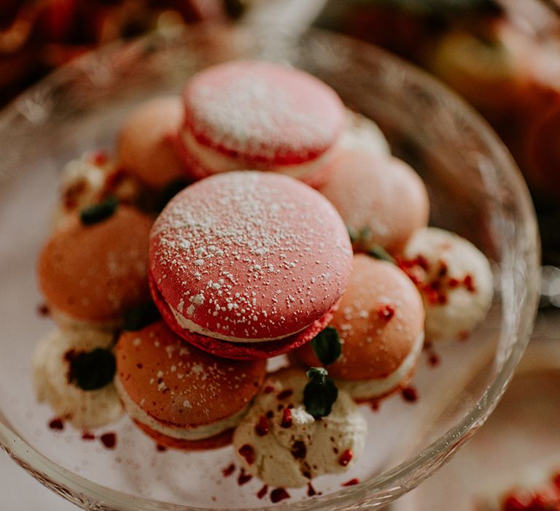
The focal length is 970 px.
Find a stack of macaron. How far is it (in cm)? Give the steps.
Location: (249, 269)
Endpoints: (44, 298), (464, 240)
Apparent size = √((464 − 44)² + (298 − 240)²) = 424 px
True size ≈ 11.2 cm
Depth = focal length × true size ÷ apparent size = 970 × 11.2 ÷ 424 = 25.6 cm
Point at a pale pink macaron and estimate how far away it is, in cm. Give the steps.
Location: (249, 263)
Endpoints: (151, 277), (351, 249)
Apparent size = √((351 − 151)² + (277 − 249)²) = 202 px
True size ≈ 5.0 cm
Depth = focal length × true size ÷ apparent size = 970 × 5.0 ÷ 202 = 24.0 cm
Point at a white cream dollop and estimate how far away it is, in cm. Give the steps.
Location: (300, 436)
Endpoints: (235, 433), (364, 434)
Apparent size = √((364 − 235)² + (434 − 433)²) = 129 px
True size ≈ 3.3 cm
Depth = focal length × true size ÷ apparent size = 970 × 3.3 ÷ 129 = 24.8 cm
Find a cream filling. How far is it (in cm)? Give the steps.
Location: (233, 163)
Endpoints: (185, 149), (328, 162)
Apparent size = √((328 − 185)² + (162 − 149)²) = 144 px
True size ≈ 4.0 cm
Depth = focal length × true size ÷ apparent size = 970 × 4.0 ÷ 144 = 26.9 cm
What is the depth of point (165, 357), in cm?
24.6
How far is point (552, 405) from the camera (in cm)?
33.3
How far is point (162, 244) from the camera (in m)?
0.242
